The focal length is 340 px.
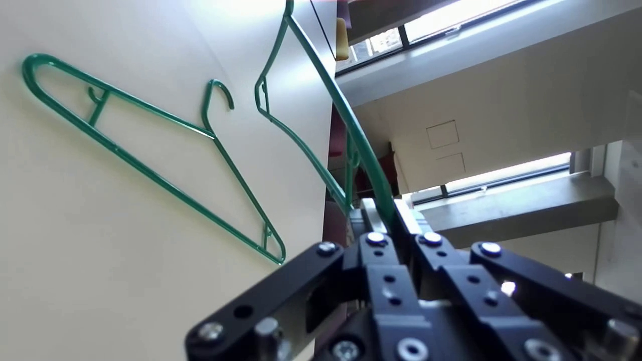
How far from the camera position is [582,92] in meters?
2.708

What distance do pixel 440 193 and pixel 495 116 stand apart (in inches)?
69.85

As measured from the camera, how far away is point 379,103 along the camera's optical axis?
115.60 inches

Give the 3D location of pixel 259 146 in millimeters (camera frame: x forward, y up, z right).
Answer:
(607, 60, -100)

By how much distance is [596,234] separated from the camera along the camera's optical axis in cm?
390.5

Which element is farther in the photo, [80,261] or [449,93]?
[449,93]

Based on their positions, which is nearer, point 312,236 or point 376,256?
point 376,256

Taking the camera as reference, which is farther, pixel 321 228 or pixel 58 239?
pixel 321 228

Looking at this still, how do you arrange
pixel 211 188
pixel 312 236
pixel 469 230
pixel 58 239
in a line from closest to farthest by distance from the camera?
pixel 58 239, pixel 211 188, pixel 312 236, pixel 469 230

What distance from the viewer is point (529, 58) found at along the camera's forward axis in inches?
102.15

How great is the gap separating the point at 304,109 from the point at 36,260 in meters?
0.733

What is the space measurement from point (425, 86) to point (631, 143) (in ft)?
5.098

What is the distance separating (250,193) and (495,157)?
315.6 centimetres

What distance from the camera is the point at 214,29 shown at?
0.565 m

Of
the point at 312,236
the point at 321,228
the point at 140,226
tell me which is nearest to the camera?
the point at 140,226

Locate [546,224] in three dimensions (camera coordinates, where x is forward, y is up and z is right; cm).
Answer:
(394.4, -51.5, 264.9)

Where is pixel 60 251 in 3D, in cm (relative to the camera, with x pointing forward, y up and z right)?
(25.1, -5.3, -18.7)

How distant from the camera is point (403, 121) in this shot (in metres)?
3.011

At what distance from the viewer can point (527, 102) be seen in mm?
2800

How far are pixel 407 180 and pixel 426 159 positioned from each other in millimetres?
294

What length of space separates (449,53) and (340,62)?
3.563ft

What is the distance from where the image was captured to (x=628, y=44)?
248.2 cm

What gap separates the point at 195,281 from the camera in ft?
1.221
